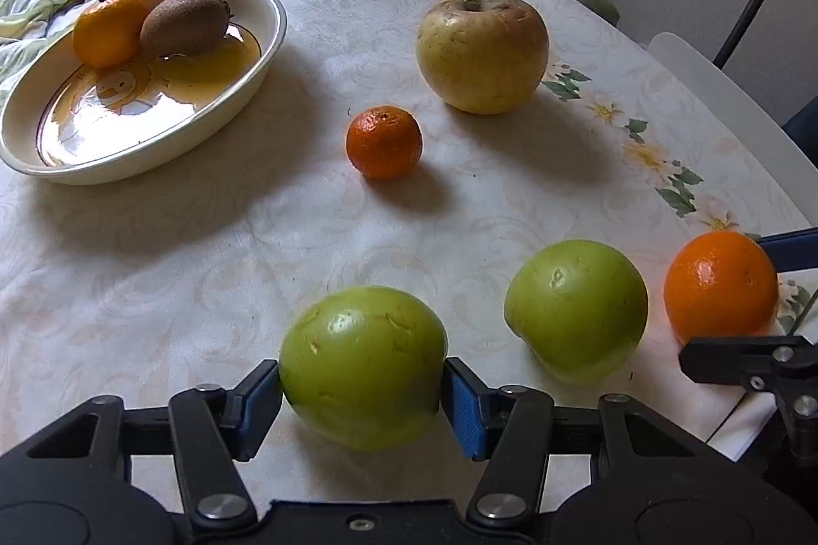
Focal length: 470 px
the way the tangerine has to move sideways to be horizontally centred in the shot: right.
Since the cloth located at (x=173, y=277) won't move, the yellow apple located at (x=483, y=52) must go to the left in the image to meet it.
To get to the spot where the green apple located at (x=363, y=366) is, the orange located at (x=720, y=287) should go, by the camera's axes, 13.7 cm to the left, 1.8 cm down and 2.1 cm back.
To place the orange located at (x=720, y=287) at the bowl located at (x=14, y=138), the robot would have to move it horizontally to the left in the image.
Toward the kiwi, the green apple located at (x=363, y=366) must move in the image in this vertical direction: up.
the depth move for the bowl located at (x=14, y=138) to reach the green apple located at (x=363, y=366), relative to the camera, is closer
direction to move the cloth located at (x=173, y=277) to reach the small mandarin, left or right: right
